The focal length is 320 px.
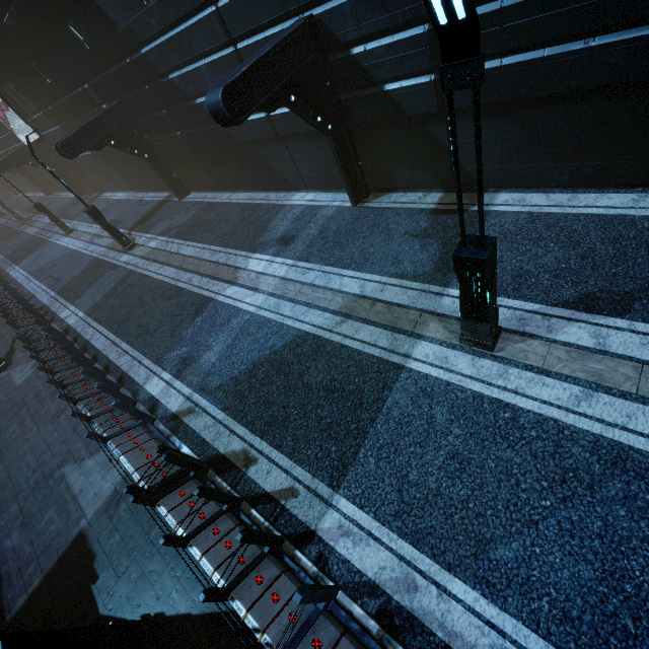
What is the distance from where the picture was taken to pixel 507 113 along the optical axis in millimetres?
7406

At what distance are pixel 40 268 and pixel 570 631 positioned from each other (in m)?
28.6

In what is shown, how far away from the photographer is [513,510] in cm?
477

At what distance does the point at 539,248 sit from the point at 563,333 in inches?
89.9

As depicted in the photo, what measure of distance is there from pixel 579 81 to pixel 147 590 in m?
12.7

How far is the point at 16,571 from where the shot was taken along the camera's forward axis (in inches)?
298

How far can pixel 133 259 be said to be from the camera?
52.7ft

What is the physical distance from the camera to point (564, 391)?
214 inches

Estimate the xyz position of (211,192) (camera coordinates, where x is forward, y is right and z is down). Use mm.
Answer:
(17375, -6054, -7086)

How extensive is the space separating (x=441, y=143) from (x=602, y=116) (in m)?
3.37

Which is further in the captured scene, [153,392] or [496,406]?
[153,392]

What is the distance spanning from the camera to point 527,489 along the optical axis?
4.85m

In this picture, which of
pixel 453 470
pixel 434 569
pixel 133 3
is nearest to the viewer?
pixel 434 569

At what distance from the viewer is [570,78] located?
6.23 m

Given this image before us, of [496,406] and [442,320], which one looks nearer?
[496,406]

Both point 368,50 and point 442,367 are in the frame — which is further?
point 368,50

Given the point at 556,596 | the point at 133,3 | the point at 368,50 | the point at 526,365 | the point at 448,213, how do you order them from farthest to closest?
the point at 133,3 → the point at 448,213 → the point at 368,50 → the point at 526,365 → the point at 556,596

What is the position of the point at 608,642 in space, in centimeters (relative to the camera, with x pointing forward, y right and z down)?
(374, 328, 367)

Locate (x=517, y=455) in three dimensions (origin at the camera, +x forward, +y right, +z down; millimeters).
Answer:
(5145, 3063, 2082)

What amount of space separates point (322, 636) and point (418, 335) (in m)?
5.31

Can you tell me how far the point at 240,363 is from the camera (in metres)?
8.78

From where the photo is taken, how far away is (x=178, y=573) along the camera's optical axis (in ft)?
20.0

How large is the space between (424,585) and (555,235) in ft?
24.2
